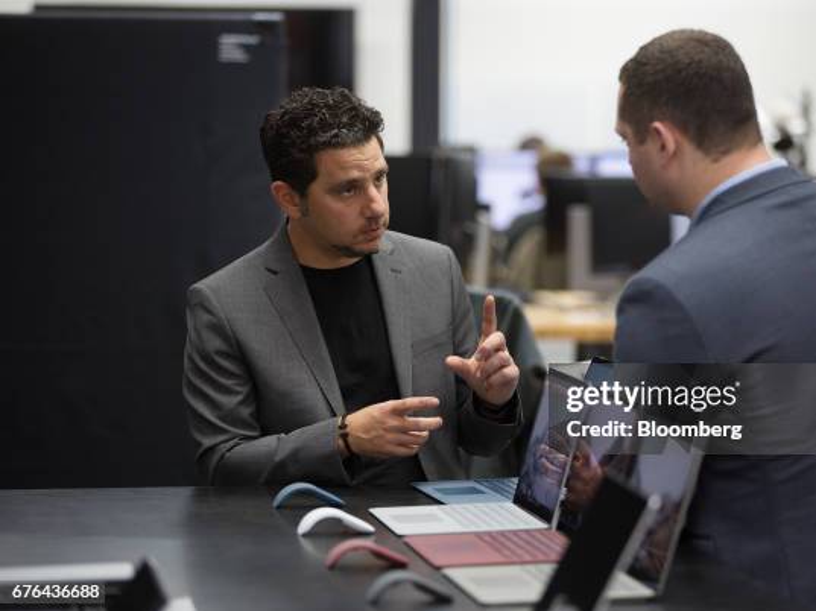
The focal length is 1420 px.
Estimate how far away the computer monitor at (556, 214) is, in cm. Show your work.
Edge pixels: (560, 174), (562, 252)
Real size ≈ 37.6 cm
Size in pixels = √((562 − 560)² + (252 − 174)²) = 78 px
Distance from the camera = focal length × real size ÷ size in pixels = 1420 × 37.6 ÷ 78 = 684.5 cm
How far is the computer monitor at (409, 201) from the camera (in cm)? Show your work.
Edge pixels: (412, 154), (415, 236)
Real size ≈ 27.5 cm
Size in pixels = √((415 − 412)² + (236 − 154)²) = 82 px
Distance from the camera = focal length × real size ÷ size in pixels = 1420 × 27.5 ÷ 82 = 476.2 cm
